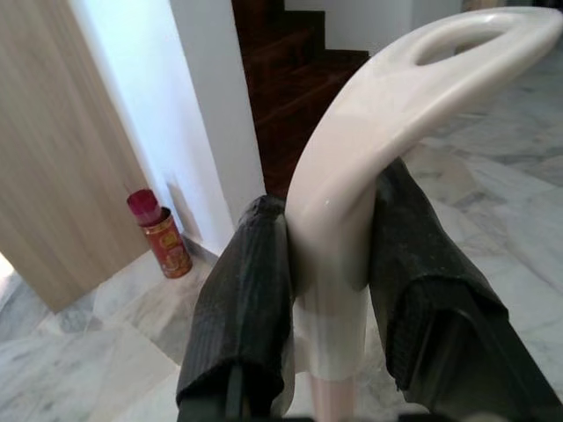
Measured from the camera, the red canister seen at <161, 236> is 103.7 cm away.
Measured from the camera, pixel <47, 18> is 86.1 cm away.
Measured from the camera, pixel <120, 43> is 83.2 cm away.
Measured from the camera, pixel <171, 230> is 105.7 cm away.
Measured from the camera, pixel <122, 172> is 111.1 cm away.
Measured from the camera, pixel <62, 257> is 105.2 cm away.
